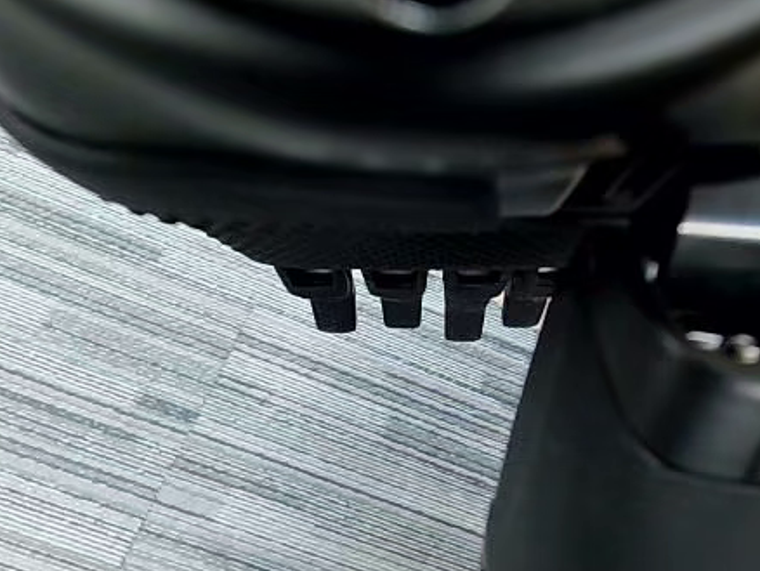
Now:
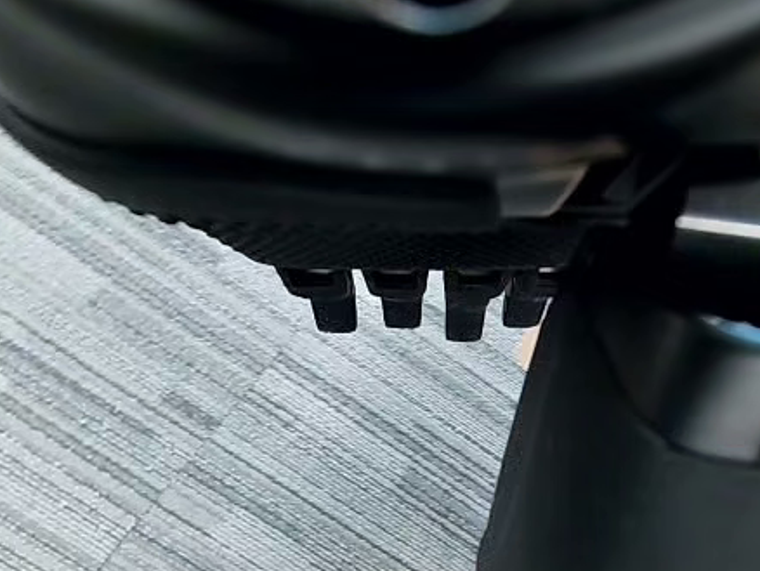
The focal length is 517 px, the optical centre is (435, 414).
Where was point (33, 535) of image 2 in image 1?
[48, 555]
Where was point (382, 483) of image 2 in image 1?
[367, 437]
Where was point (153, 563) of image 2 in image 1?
[166, 556]
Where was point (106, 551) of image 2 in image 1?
[120, 554]
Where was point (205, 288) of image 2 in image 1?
[153, 287]
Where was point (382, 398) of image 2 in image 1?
[349, 356]
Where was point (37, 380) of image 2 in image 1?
[14, 412]
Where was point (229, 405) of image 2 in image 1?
[203, 394]
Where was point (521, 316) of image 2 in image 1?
on the gripper
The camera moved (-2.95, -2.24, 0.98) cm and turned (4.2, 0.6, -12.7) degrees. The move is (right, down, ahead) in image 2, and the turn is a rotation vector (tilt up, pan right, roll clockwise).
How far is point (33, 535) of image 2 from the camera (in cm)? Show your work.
Same point in image 1: (48, 555)
Lens distortion: small
With the camera's turn undone = (48, 555) rotated by (-4.2, -0.6, 12.7) degrees = (6, 505)
Shift in y = 505 - 535 = -30 px
Pixels from centre = 505 - 414 = 91 px
Depth = (focal length * move down - pixels from centre * move ahead) / shift = (517 * (-2.24) - 91 * 0.98) / (-30) = (-1158.08 - 89.18) / (-30) = -1247.26 / (-30) = 41.6 cm
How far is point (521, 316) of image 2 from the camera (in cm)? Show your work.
Same point in image 1: it moves with the camera, so can't triangulate
Depth ~ 13.7 cm
